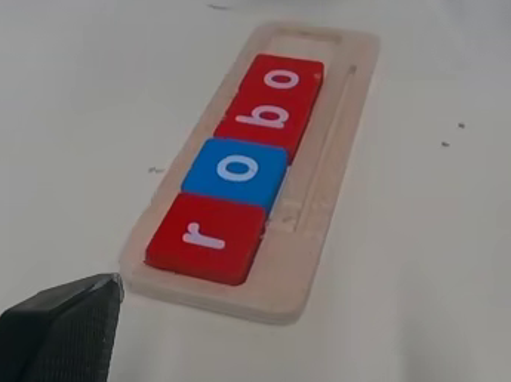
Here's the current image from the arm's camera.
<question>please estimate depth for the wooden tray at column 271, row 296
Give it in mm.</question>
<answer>Around 186 millimetres</answer>
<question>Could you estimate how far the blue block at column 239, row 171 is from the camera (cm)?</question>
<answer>Around 21 centimetres</answer>
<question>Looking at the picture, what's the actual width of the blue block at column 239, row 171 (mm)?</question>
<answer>Around 33 millimetres</answer>
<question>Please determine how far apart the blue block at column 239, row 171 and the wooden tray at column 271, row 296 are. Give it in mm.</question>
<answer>Around 53 millimetres</answer>
